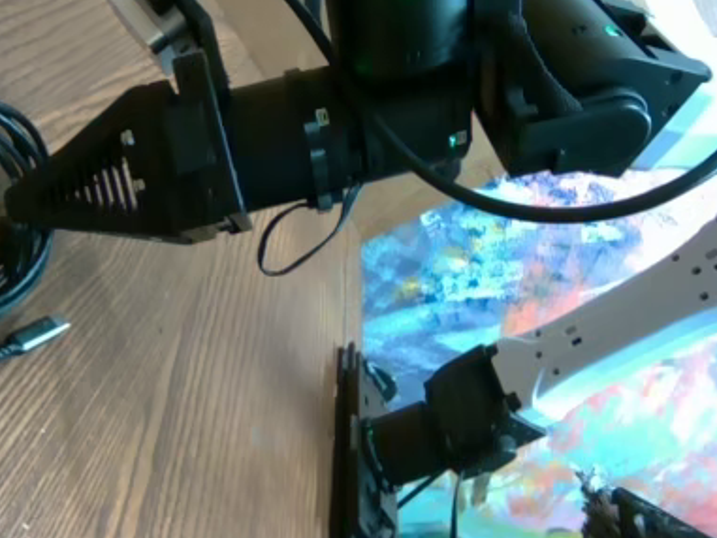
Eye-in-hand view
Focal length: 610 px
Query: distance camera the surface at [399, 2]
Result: roughly 22.3 cm
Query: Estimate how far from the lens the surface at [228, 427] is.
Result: roughly 40.4 cm
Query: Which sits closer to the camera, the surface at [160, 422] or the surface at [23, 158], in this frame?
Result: the surface at [23, 158]
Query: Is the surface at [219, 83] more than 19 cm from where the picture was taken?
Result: yes
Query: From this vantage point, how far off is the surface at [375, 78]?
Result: roughly 24.6 cm
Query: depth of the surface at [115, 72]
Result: roughly 46.2 cm
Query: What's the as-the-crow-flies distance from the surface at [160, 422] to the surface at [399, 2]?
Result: roughly 25.3 cm
